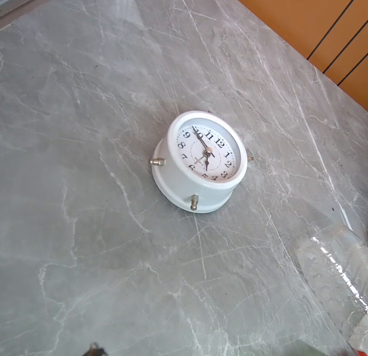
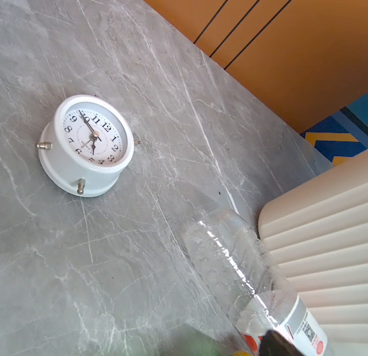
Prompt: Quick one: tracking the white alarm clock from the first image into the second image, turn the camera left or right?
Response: Left

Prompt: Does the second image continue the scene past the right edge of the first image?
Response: Yes

